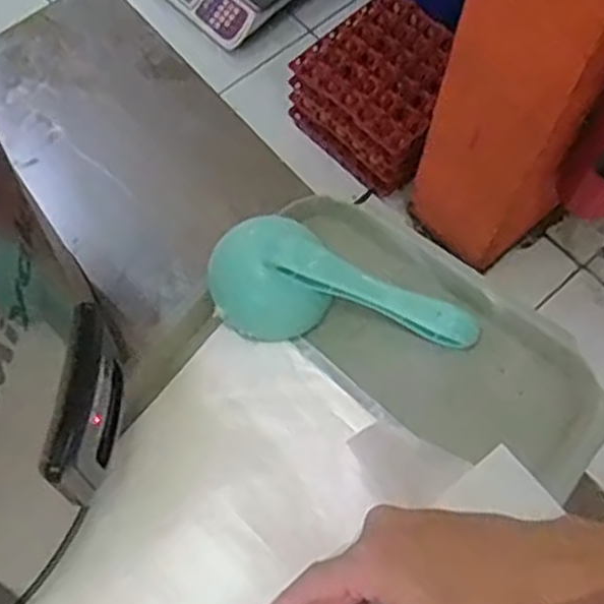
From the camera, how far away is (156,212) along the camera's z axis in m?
0.673

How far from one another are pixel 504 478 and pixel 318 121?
1191mm

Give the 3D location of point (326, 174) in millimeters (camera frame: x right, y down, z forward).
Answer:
(53, -272, 1695)

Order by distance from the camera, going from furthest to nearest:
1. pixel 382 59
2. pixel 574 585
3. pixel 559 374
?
1. pixel 382 59
2. pixel 559 374
3. pixel 574 585

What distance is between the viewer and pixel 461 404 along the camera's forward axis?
0.608 metres

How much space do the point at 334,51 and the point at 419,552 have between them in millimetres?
1297

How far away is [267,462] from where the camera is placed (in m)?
0.572

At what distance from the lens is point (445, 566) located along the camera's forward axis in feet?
1.293

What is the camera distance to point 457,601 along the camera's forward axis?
1.285 ft

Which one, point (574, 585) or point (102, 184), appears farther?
point (102, 184)

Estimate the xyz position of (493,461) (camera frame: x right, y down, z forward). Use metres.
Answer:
(0.125, 0.104, 0.534)

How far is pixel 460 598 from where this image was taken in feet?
1.284

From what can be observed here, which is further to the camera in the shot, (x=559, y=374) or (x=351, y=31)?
(x=351, y=31)

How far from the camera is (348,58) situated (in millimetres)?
1541

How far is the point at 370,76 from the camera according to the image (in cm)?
154.1

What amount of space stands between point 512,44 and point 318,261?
680mm

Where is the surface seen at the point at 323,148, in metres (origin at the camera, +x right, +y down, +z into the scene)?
(0.046, -0.326, 1.688)

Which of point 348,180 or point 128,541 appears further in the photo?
point 348,180

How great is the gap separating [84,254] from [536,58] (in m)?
0.735

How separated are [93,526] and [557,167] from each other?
0.999 metres

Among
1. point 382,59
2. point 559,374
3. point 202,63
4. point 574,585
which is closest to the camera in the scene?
point 574,585

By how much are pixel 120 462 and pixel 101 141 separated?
0.950ft

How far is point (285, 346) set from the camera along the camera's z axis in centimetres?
61.3
